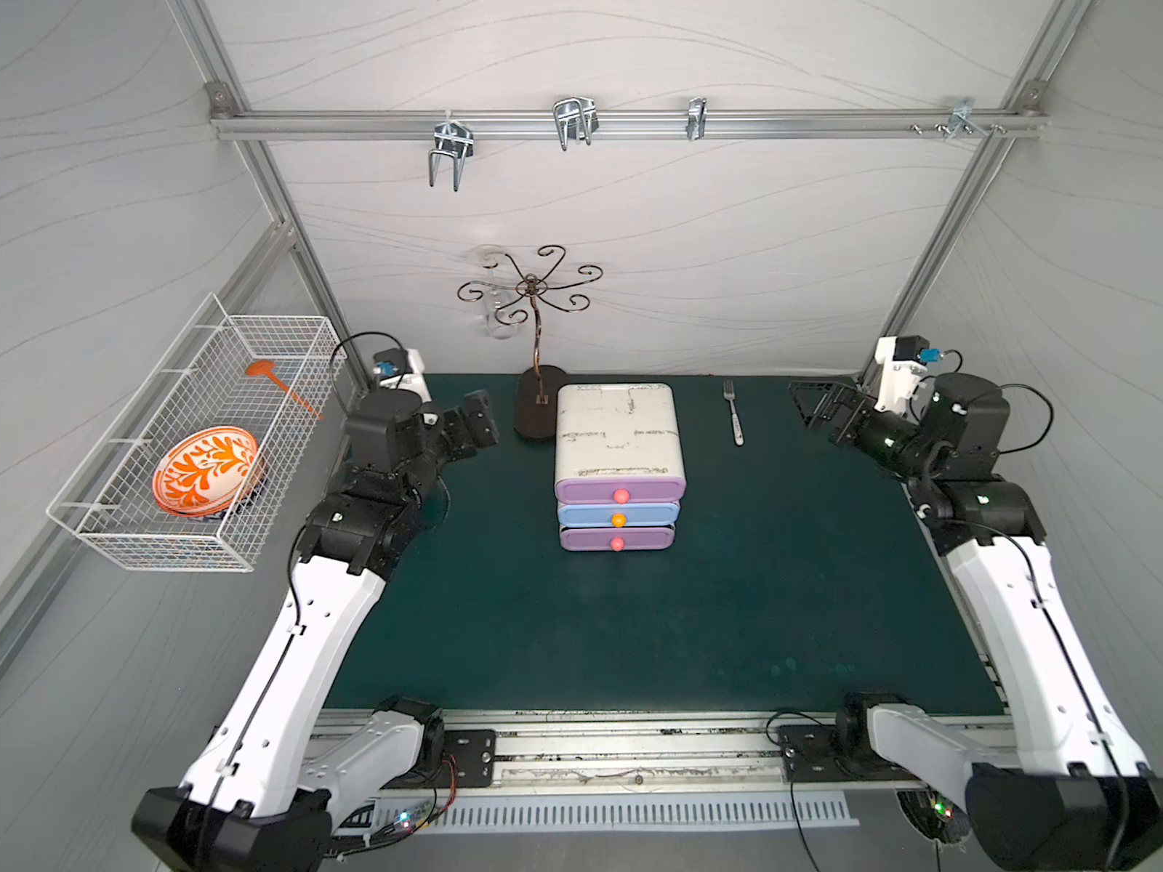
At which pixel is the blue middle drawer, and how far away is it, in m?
(569, 515), 0.865 m
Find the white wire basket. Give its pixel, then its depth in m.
(195, 461), 0.643 m
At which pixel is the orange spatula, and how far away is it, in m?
(263, 368), 0.803 m
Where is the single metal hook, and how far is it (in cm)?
(697, 120), 79.9 cm
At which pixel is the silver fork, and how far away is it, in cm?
(729, 386), 121.4 cm
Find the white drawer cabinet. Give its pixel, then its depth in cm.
(619, 429), 84.8 cm
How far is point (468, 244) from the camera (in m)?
1.002
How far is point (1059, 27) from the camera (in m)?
0.738
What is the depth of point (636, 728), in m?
0.783
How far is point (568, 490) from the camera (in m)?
0.810
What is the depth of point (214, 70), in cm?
75.3
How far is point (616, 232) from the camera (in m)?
1.001
